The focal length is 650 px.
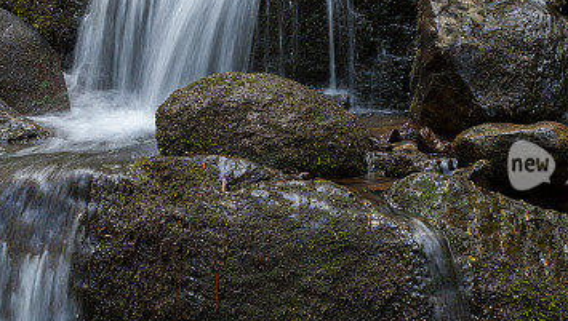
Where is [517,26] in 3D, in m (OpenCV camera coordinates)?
(1.68, -0.97, 4.94)

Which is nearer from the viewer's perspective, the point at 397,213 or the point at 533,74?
the point at 397,213

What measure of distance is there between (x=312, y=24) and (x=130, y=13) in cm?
188

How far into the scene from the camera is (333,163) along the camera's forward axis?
12.7ft

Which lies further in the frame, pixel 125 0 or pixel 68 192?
pixel 125 0

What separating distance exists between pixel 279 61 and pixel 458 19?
1.93 meters

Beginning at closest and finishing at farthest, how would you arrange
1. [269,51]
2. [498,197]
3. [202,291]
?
[202,291] < [498,197] < [269,51]

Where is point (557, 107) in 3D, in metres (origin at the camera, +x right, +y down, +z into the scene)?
(1.91, -0.37, 4.83)

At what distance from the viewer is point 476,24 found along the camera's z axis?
4.94m

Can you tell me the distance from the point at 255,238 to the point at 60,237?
1000mm

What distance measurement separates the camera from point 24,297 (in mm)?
3112

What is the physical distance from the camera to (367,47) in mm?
6385

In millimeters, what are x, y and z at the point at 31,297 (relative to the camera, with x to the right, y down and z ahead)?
(-1242, 675, 3102)

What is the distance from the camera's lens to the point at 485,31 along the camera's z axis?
4.91 meters

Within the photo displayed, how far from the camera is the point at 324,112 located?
3.96 metres

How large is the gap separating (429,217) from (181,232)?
1.25m

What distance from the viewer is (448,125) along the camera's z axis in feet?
16.0

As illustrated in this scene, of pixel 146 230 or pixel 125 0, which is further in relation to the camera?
pixel 125 0

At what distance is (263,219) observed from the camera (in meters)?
3.00

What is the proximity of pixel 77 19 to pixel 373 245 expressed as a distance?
16.2 ft

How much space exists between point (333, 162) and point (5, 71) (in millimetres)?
3761

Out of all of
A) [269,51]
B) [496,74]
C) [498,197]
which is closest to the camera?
[498,197]

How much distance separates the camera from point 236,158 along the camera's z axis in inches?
131
